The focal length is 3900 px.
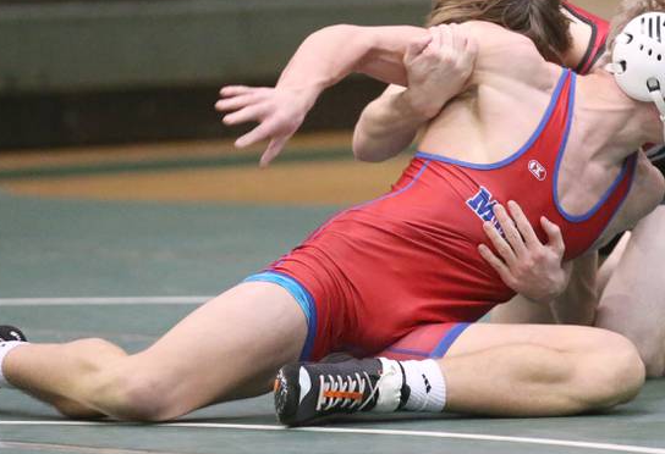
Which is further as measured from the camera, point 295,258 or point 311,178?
point 311,178

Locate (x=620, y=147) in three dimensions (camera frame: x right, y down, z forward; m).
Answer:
(0.49, -0.14, 6.57)

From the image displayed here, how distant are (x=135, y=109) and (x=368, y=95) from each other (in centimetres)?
121

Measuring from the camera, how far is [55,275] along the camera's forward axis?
10.1 meters

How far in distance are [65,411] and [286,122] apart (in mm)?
728

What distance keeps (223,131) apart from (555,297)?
12.1 metres

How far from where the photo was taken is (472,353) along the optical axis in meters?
6.19

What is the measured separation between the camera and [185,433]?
19.5 feet

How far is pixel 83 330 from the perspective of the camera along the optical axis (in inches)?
323

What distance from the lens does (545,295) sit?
21.1 ft

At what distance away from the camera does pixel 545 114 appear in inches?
257

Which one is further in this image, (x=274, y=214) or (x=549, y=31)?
(x=274, y=214)

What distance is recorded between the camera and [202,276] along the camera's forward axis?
9.98 m

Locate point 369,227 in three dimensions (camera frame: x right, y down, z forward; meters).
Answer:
(0.06, 0.00, 6.40)

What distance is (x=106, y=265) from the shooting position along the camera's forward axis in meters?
10.4

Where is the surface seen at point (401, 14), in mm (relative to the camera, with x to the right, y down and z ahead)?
(329, -1016, 18555)

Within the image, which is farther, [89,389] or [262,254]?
[262,254]

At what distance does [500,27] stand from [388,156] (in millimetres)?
349

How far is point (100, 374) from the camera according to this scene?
19.8 feet

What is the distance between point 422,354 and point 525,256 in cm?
23

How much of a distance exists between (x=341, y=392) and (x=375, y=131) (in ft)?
2.94

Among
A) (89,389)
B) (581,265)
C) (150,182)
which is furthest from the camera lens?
(150,182)

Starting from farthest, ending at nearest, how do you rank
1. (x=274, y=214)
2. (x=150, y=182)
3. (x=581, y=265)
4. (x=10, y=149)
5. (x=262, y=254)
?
(x=10, y=149) > (x=150, y=182) > (x=274, y=214) > (x=262, y=254) > (x=581, y=265)
